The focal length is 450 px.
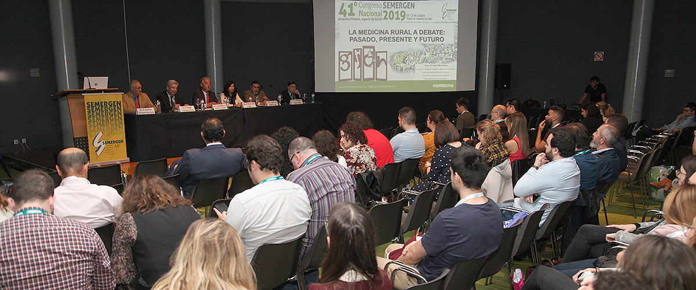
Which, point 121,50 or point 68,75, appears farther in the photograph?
point 121,50

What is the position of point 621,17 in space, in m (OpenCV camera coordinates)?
(6.50, -3.03, 10.69)

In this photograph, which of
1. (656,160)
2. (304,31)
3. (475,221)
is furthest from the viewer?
(304,31)

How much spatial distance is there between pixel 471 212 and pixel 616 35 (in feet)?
35.1

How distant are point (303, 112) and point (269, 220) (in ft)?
22.9

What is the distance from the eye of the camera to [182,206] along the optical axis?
2.39 meters

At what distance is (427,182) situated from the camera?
4145mm

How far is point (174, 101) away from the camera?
7.66 metres

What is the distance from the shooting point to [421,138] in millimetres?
5191

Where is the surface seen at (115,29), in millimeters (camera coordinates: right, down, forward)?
(-5035, -2496, 9742)

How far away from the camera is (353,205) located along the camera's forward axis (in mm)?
1800

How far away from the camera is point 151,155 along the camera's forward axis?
6.88m

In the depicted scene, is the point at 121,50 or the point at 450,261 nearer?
the point at 450,261

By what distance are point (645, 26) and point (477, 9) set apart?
11.2 feet

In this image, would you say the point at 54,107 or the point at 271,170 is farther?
the point at 54,107

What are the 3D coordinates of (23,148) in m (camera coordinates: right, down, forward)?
(-6.47, 0.06, 8.96)

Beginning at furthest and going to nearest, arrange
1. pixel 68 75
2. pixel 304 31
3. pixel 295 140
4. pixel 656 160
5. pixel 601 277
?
pixel 304 31
pixel 68 75
pixel 656 160
pixel 295 140
pixel 601 277

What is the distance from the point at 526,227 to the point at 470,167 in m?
0.79

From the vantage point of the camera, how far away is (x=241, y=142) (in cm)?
824

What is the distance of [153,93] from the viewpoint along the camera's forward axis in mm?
10477

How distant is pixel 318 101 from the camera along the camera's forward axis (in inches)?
439

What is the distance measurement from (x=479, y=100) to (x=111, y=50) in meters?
8.46

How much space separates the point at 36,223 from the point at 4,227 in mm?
116
